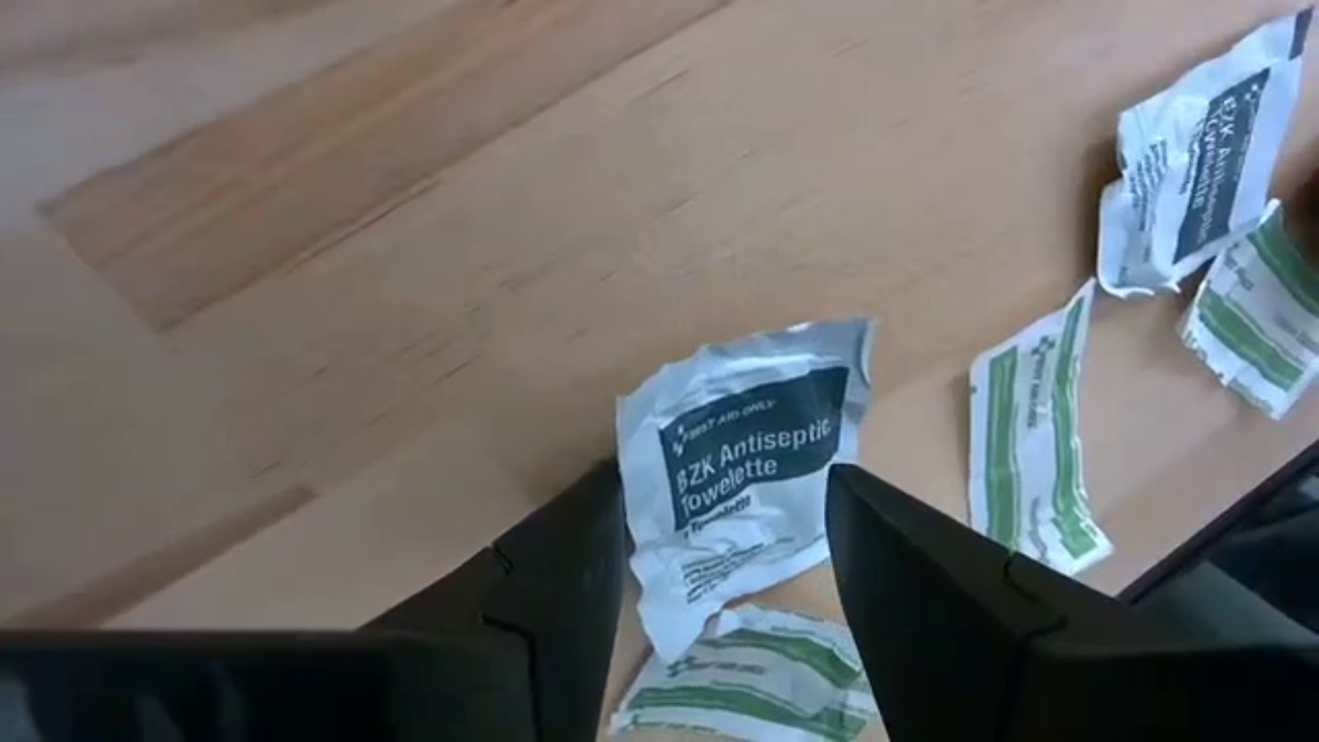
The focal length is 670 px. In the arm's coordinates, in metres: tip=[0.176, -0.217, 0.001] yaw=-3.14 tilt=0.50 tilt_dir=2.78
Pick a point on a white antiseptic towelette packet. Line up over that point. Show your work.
White antiseptic towelette packet: at (747, 473)
Where the gripper would land: (725, 492)
Error right in the picture ≈ -0.001 m
Error up in the picture ≈ 0.009 m
Picture right, in the arm's axes = (cos(yaw), sin(yaw)) = (cos(-3.14), sin(-3.14)) = (-1.000, -0.002)
Picture up, in the arm's axes = (-sin(yaw), cos(yaw)) = (0.002, -1.000)
Move = error right × picture right + error up × picture up = -0.001 × (-1.000, -0.002) + 0.009 × (0.002, -1.000) = (0.001, -0.009) m
New position = tip + move = (0.176, -0.217) + (0.001, -0.009) = (0.177, -0.226) m
Length of the move = √(0.001² + (-0.009)²) = 0.009 m
Lined up before the move (within 0.02 m)? 0.009 < 0.02, so yes
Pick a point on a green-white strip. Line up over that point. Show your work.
Green-white strip: at (1031, 421)
Where the gripper would land: (725, 492)
Error right in the picture ≈ 0.070 m
Error up in the picture ≈ -0.004 m
Picture right, in the arm's axes = (cos(yaw), sin(yaw)) = (cos(-3.14), sin(-3.14)) = (-1.000, -0.002)
Picture up, in the arm's axes = (-sin(yaw), cos(yaw)) = (0.002, -1.000)
Move = error right × picture right + error up × picture up = 0.070 × (-1.000, -0.002) + (-0.004) × (0.002, -1.000) = (-0.070, 0.004) m
New position = tip + move = (0.176, -0.217) + (-0.070, 0.004) = (0.106, -0.213) m
Length of the move = √((-0.070)² + 0.004²) = 0.070 m
Lined up before the move (within 0.02 m)? 0.070 ≥ 0.02, so no
